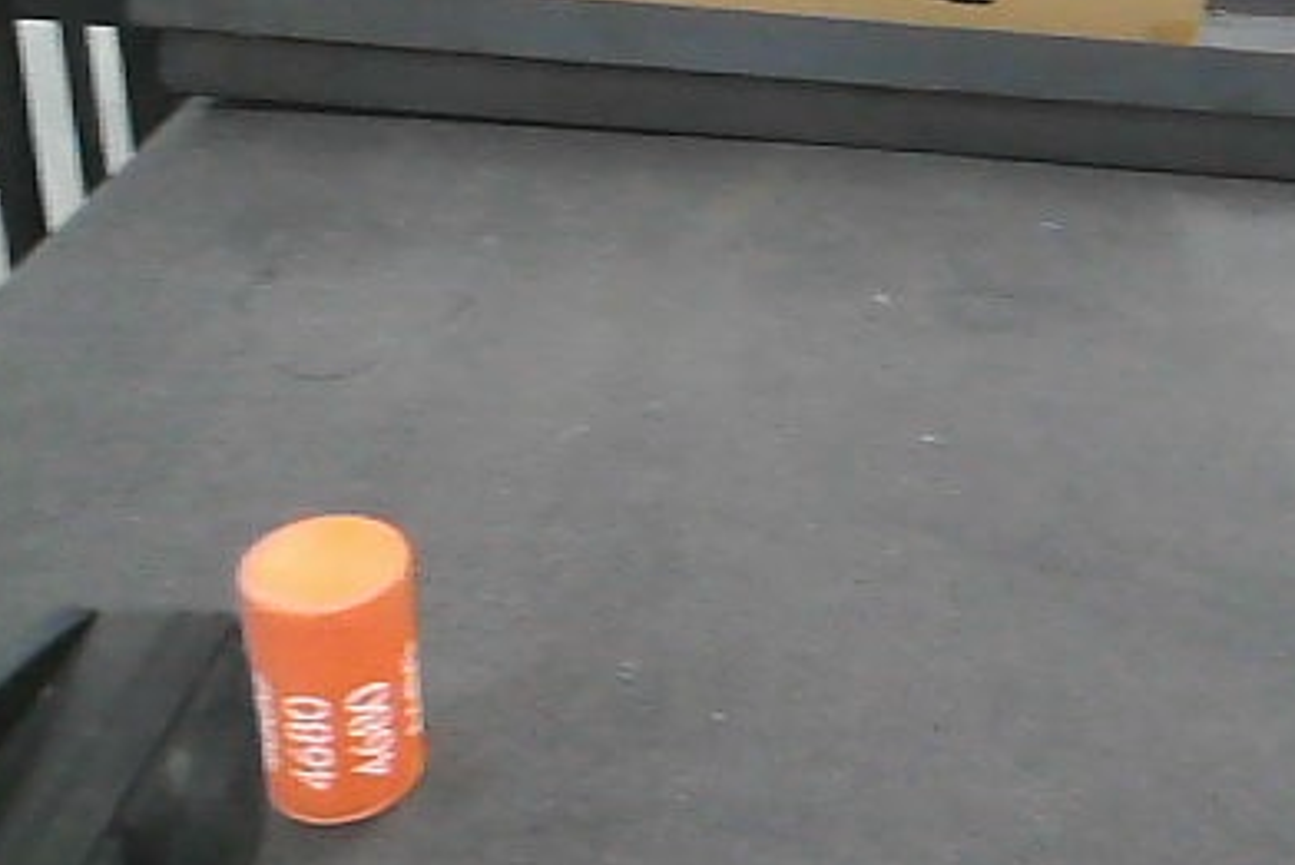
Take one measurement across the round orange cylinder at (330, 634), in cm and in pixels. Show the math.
True size: about 9.0 cm
Opposite edges: (324, 519), (341, 823)
Size in the image = sqrt((341 - 324)^2 + (823 - 519)^2) = 304 px
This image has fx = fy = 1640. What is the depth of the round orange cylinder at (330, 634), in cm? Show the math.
Depth = focal length * true size / size in the image = 1640 * 9.0 / 304 = 48.6 cm
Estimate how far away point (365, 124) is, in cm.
93.3
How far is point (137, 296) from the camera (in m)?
0.758
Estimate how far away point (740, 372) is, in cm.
72.1
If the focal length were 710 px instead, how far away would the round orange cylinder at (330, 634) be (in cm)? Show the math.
Depth = focal length * true size / size in the image = 710 * 9.0 / 304 = 21.0 cm
